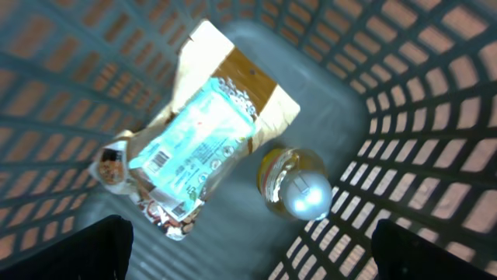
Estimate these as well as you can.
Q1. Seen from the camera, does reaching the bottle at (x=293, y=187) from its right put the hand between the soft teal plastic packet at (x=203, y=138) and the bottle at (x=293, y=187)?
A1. No.

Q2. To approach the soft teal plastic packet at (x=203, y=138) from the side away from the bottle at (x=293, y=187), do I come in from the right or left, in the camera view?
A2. Left.

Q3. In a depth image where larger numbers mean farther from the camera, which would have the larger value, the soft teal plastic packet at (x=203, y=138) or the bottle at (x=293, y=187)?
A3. The soft teal plastic packet.

